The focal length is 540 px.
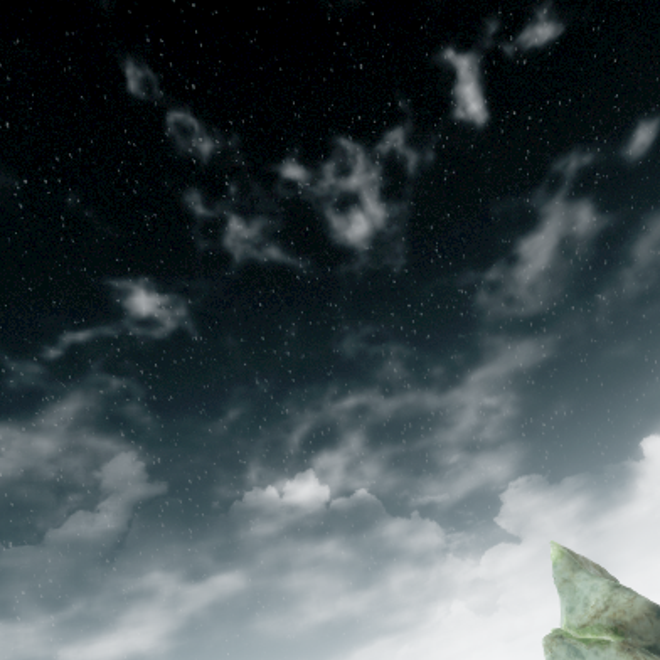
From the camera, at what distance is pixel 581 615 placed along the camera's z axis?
34144 millimetres

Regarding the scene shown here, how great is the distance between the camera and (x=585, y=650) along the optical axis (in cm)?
3179

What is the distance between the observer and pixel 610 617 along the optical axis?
3273 centimetres

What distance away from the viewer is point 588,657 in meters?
31.4

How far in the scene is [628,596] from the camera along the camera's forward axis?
3321 cm

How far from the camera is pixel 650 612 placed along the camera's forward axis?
105ft

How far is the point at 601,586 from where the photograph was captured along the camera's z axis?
34972 millimetres

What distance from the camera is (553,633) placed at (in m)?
33.8
